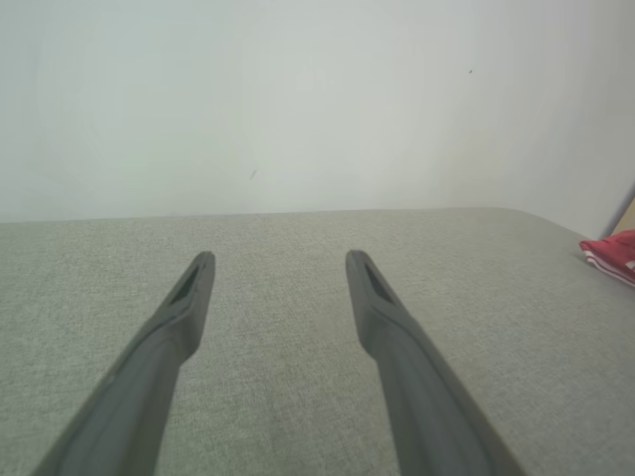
Operator: Depth comparison between the surface at <237, 238> and the white wall located at <249, 100>: which is farther?
Robot: white wall located at <249, 100>
Operator: Depth comparison between the surface at <308, 368> and the surface at <506, 345>: which is farther?
Robot: surface at <506, 345>
Operator: Depth comparison between the surface at <358, 106> and the surface at <247, 237>: which is farther?
Robot: surface at <358, 106>
Operator: Give me the depth of the surface at <264, 417>. In centimeters, please. Just the number.
Robot: 14.0
Operator: The white wall located at <249, 100> and the surface at <358, 106>: distance? In centimeters, please. Just the number.
Robot: 18.4
